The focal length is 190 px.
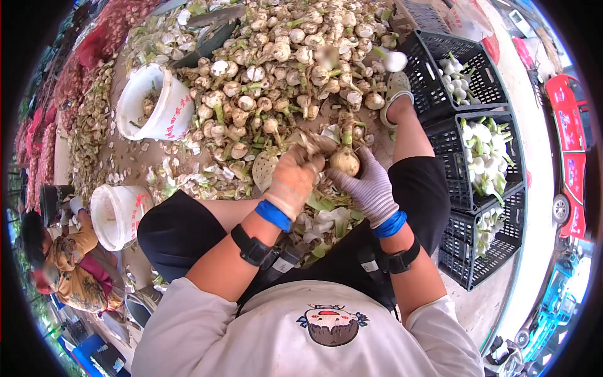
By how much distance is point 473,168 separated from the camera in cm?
44.1

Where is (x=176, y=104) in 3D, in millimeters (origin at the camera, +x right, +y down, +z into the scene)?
(-386, -270, 448)

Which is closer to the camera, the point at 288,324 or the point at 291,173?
the point at 288,324

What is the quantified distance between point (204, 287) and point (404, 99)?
72.5cm

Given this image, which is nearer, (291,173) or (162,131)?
(291,173)

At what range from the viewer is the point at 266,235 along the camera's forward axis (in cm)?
25.8

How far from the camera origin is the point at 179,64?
0.484 m

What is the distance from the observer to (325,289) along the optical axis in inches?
12.24

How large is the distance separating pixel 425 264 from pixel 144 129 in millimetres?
714

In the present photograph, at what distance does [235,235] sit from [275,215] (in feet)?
0.211

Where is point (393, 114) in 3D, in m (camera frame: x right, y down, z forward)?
(0.297, -0.262, 0.550)

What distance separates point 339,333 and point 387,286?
0.184 metres

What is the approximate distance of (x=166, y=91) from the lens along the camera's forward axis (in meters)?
0.374

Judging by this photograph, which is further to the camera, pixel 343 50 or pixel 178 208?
pixel 343 50

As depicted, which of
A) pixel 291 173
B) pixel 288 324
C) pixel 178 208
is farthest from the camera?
pixel 178 208

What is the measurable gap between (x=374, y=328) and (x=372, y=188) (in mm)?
190

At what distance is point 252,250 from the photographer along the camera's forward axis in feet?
0.820

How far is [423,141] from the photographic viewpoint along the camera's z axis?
43.8 centimetres

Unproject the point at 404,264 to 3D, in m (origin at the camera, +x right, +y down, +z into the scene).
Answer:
(0.154, 0.108, 0.254)

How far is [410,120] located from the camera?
488mm

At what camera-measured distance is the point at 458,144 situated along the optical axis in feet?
1.358

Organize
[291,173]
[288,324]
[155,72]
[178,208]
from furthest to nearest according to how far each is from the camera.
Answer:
1. [155,72]
2. [178,208]
3. [291,173]
4. [288,324]

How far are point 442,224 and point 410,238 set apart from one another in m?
0.135
